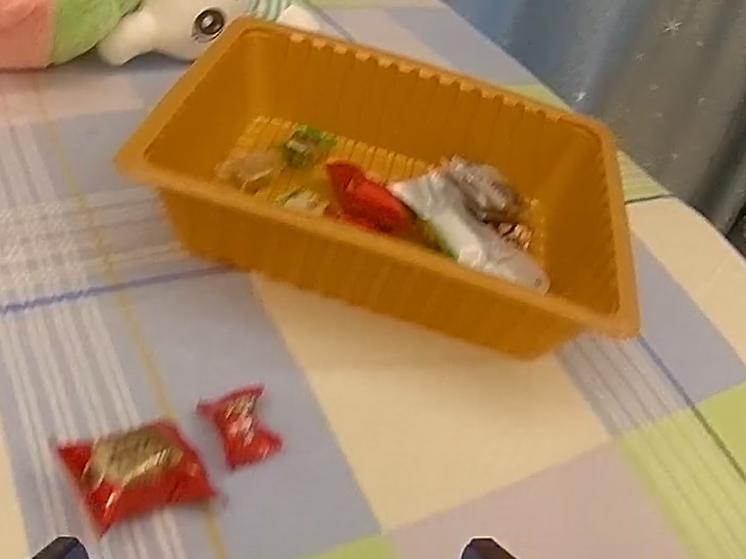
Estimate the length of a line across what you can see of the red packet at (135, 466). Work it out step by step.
Actual size ≈ 3.5 cm
Edge pixels: (124, 432), (150, 511)
Size in pixels = √((150 − 124)² + (511 − 432)²) = 83 px
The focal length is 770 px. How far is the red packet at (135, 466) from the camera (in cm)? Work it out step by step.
Distance from the camera = focal length × actual size / size in pixels = 770 × 3.5 / 83 = 32.5 cm
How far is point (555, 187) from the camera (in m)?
0.51
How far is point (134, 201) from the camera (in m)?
0.46
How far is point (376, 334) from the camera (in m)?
0.41
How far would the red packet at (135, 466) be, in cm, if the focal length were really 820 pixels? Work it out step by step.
Distance from the camera = focal length × actual size / size in pixels = 820 × 3.5 / 83 = 34.6 cm
